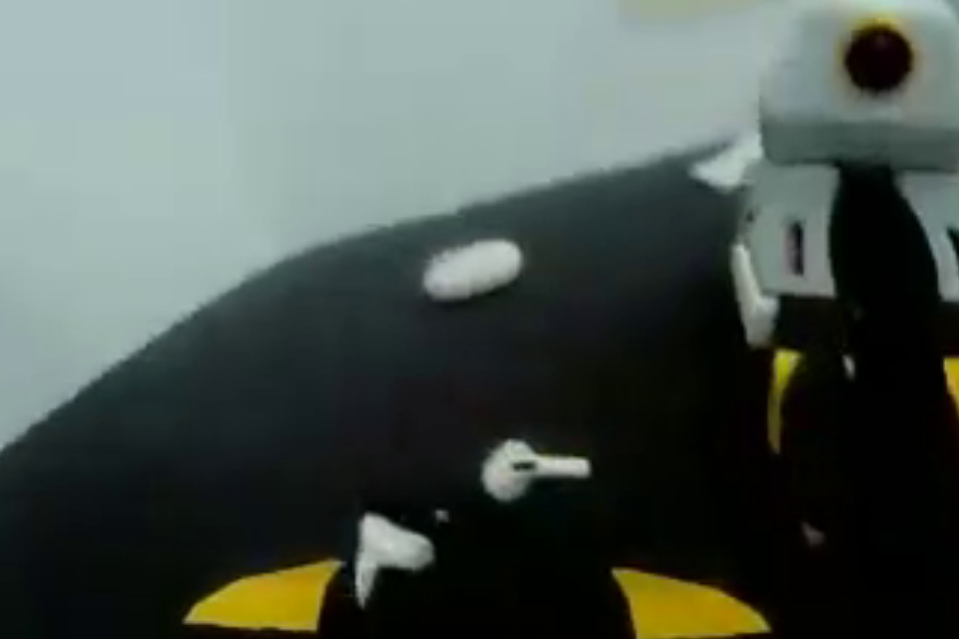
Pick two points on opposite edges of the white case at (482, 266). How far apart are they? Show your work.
Real size ≈ 6.8 cm
Edges: (421, 282), (525, 256)
Apparent size = √((525 − 421)² + (282 − 256)²) = 107 px
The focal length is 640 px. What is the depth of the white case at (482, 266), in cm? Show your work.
Depth = focal length × real size ÷ apparent size = 640 × 6.8 ÷ 107 = 40.7 cm
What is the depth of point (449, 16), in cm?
64.7
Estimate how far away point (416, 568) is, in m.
0.168
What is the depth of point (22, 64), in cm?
45.8
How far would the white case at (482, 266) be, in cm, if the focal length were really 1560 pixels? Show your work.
Depth = focal length × real size ÷ apparent size = 1560 × 6.8 ÷ 107 = 99.1 cm
